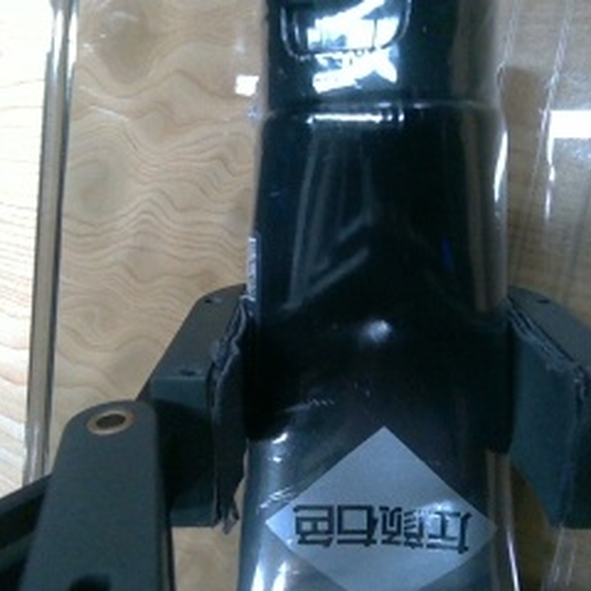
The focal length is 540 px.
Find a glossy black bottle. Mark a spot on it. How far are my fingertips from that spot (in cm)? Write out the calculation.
Where the fingertips would meet: pixel (366, 326), depth ≈ 11.2 cm
Glossy black bottle: pixel (377, 249), depth ≈ 7.8 cm
Forward = object depth − fingertip depth = 7.8 − 11.2 = -3.4 cm
Right of the fingertips ≈ -0.1 cm
Down from the fingertips ≈ -1.3 cm
Total distance = √(forward² + right² + down²) = √((-3.4)² + (-0.1)² + (-1.3)²) = 3.6 cm
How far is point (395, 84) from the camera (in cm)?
7.6
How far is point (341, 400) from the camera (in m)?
0.080
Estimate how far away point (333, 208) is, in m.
0.078
